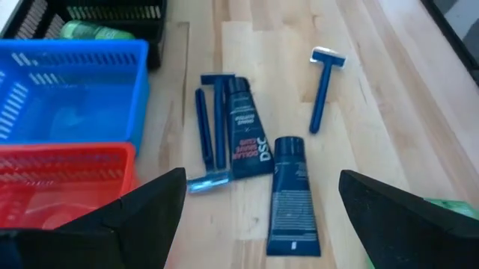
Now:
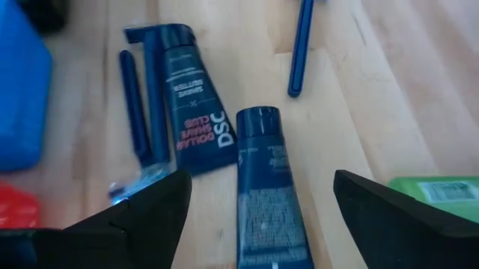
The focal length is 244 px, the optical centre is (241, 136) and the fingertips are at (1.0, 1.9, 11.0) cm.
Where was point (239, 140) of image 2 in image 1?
[275, 157]
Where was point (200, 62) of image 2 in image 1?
[253, 103]
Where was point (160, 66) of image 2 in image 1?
[226, 103]
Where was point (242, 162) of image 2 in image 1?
[278, 171]
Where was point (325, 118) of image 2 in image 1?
[334, 149]
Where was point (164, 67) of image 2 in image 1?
[229, 104]
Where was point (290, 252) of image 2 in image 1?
[304, 235]
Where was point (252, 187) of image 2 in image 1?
[283, 188]
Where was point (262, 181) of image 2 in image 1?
[290, 184]
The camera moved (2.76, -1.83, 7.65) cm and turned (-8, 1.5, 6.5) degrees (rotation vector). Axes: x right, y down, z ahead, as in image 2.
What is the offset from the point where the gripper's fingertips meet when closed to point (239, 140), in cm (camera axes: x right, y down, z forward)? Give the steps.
Match in image 1: (275, 157)
Lens distortion: small
With the camera's turn undone = (275, 157) rotated by (8, -1.5, -6.5) degrees = (269, 119)
Disparity in x = 269 - 239 = 30 px
Pixels from centre = 269 - 241 = 28 px
Depth = (focal length · move right - pixels from centre · move ahead) / disparity = (244 · 2.76 - 28 · 7.65) / 30 = (673.44 - 214.2) / 30 = 459.24 / 30 = 15.3 cm
Right of the camera = (x - centre x) · depth / focal length = (239 - 241) · 15.3 / 244 = -0.1 cm
Down from the camera = (y - centre y) · depth / focal length = (140 - 136) · 15.3 / 244 = 0.3 cm
Offset = (right, down, depth) - fingertips = (-0.1, 0.3, 15.3) - (1.0, 1.9, 11.0) = (-1.1, -1.6, 4.3) cm
Is that point where the fingertips would close? no
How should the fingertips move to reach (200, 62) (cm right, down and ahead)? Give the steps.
Match in image 1: (253, 103)
Lens distortion: small
With the camera's turn undone = (253, 103) rotated by (8, -1.5, -6.5) degrees = (241, 67)
Disparity in x = 241 - 200 = 41 px
Pixels from centre = 241 - 241 = 0 px
Depth = (focal length · move right - pixels from centre · move ahead) / disparity = (244 · 2.76 - 0 · 7.65) / 41 = (673.44 - 0) / 41 = 673.44 / 41 = 16.4 cm
Right of the camera = (x - centre x) · depth / focal length = (200 - 241) · 16.4 / 244 = -2.8 cm
Down from the camera = (y - centre y) · depth / focal length = (62 - 136) · 16.4 / 244 = -5.0 cm
Offset = (right, down, depth) - fingertips = (-2.8, -5.0, 16.4) - (1.0, 1.9, 11.0) = (-3.8, -6.9, 5.4) cm
Is that point where the fingertips would close? no
